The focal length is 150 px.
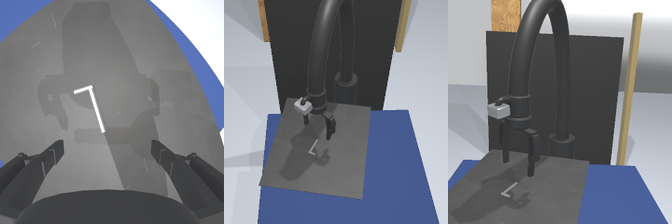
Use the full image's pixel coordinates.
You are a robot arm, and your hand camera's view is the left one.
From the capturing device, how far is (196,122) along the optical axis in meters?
0.19

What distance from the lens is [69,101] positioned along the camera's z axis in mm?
181

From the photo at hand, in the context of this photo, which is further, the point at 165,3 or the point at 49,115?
the point at 165,3

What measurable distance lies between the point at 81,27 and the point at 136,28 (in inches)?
2.75

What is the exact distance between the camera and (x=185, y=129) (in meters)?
0.19

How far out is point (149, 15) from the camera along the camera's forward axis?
0.17 m

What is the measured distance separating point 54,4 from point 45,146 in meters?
0.20

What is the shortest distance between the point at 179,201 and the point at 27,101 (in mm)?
271

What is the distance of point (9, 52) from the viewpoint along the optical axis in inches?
6.73

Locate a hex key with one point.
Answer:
(94, 104)

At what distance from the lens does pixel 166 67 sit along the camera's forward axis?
179 mm

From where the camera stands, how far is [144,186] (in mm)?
196

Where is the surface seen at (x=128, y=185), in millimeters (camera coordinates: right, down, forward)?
(23, 101, 195)

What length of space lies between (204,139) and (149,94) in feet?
0.35

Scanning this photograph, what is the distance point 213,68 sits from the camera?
2.820 ft

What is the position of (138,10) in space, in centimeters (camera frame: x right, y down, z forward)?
(3.6, -13.2, 17.0)
